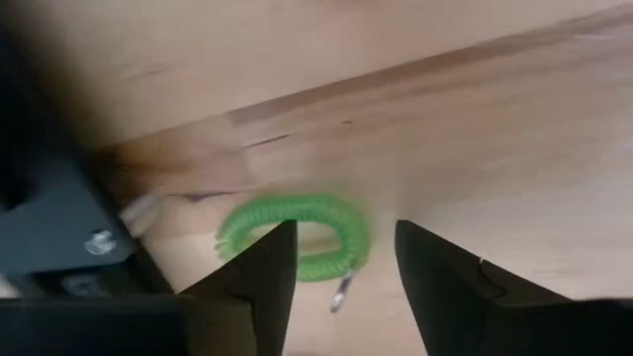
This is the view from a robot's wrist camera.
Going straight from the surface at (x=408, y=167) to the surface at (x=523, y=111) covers 3.5 cm.
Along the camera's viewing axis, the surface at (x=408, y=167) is 10.3 cm out.
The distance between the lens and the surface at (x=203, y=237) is 14.3 cm.
